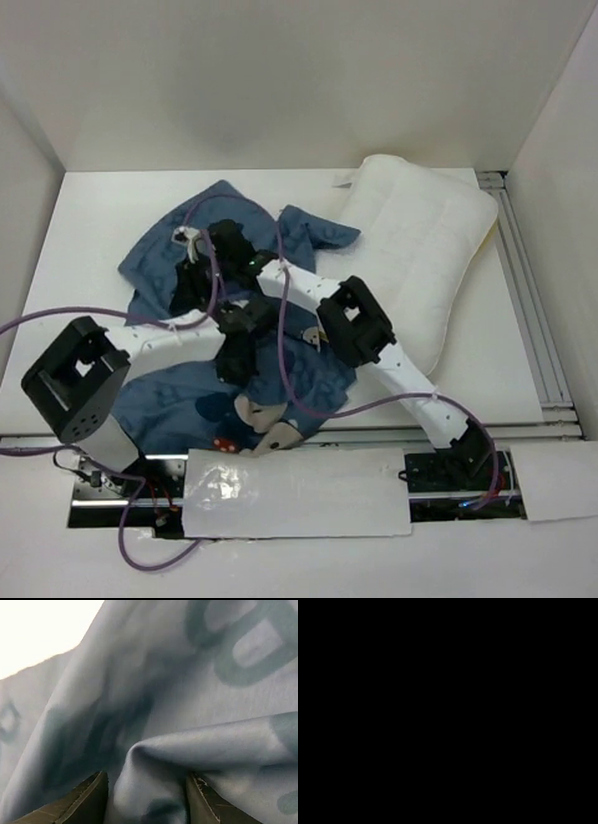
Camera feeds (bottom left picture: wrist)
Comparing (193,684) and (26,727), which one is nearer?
(193,684)

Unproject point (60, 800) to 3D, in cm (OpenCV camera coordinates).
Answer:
(-3.0, 3.0, 10.2)

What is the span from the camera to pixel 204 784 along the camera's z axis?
0.120 meters

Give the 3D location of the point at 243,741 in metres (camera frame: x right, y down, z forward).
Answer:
(0.036, 0.011, 0.116)

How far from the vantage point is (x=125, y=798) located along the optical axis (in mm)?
127

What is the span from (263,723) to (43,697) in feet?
0.569

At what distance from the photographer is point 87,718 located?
0.539 feet

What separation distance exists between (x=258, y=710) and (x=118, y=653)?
7.7cm

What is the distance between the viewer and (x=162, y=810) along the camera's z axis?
128 mm

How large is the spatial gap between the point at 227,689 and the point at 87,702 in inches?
2.84

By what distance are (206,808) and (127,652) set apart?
0.319ft

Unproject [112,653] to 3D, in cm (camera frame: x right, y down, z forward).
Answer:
(-1.9, -3.0, 16.3)

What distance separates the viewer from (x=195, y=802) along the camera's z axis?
0.358 feet

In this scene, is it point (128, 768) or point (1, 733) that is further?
point (1, 733)

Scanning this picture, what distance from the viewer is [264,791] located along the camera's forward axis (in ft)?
0.382

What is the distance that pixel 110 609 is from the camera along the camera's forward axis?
16.5cm

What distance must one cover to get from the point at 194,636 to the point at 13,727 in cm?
17.2

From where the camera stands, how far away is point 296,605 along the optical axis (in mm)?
129

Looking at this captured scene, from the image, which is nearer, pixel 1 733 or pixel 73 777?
pixel 73 777

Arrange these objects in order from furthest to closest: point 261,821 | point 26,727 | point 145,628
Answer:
1. point 26,727
2. point 145,628
3. point 261,821

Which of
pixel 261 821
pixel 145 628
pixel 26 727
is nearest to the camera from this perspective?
pixel 261 821

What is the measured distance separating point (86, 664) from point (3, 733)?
137mm

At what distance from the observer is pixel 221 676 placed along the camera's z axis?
0.472 ft
